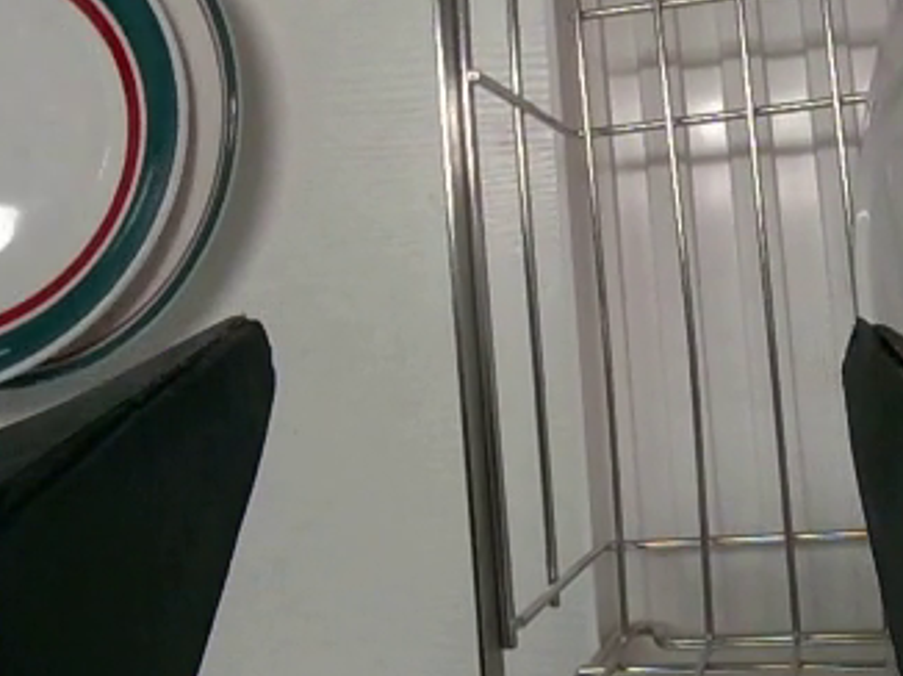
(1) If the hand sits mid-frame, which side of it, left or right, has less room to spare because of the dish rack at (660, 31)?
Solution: Right
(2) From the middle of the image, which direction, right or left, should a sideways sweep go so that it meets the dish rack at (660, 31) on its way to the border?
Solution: Right
